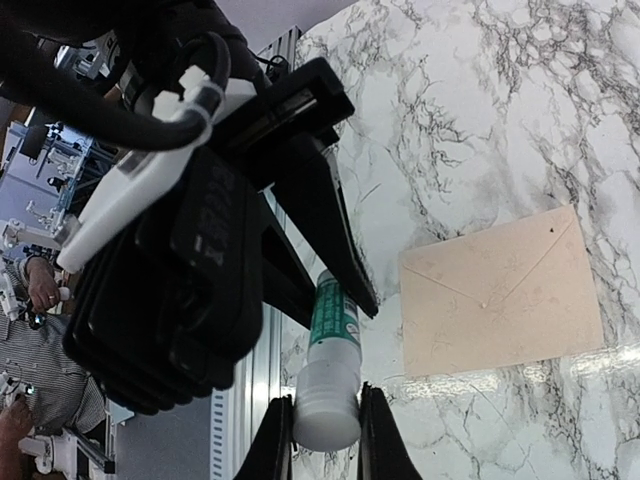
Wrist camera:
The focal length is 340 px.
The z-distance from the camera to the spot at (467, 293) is 25 cm.
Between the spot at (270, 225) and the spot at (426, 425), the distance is 21 cm.
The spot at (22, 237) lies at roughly 68 cm from the camera.
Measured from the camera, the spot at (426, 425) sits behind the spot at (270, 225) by 8 cm.
